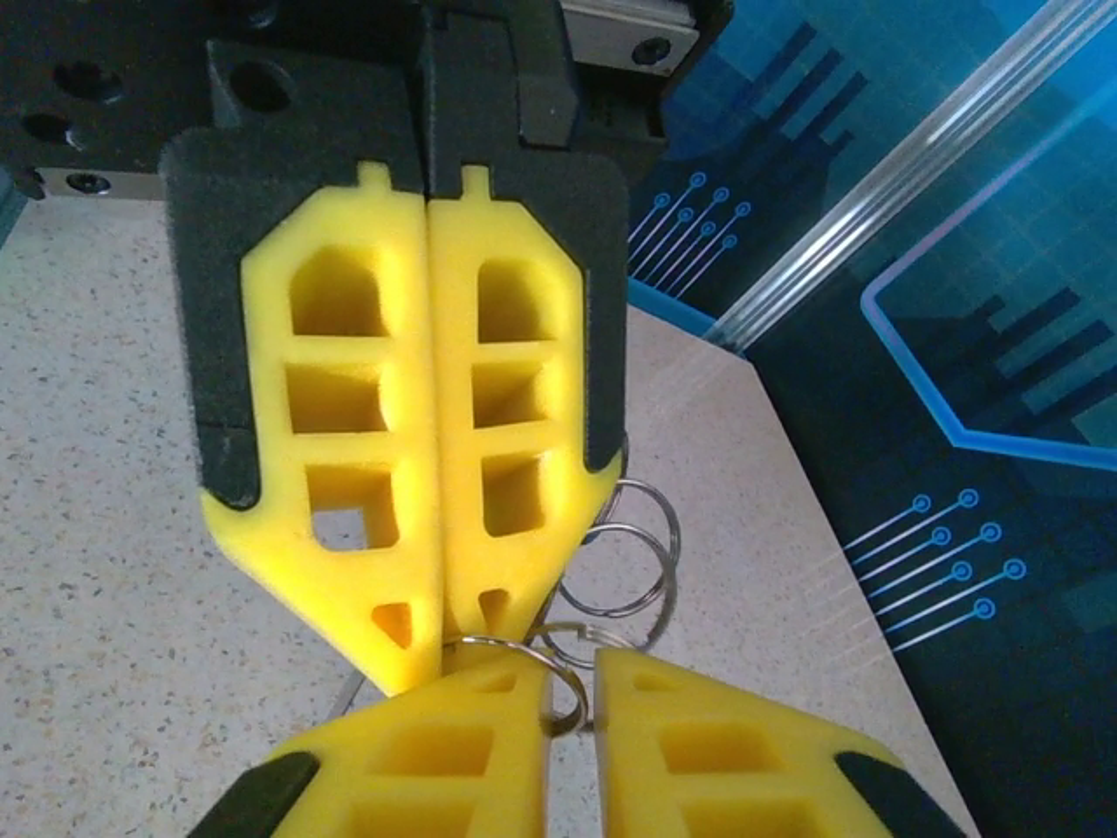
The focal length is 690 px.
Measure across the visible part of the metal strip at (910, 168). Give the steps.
Actual size ≈ 5.6 cm
Opposite edges: (893, 149), (927, 186)
Apparent size = √((927 − 893)² + (186 − 149)²) = 50 px
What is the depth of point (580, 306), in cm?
8.5
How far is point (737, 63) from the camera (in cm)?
63.9
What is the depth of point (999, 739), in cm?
55.8
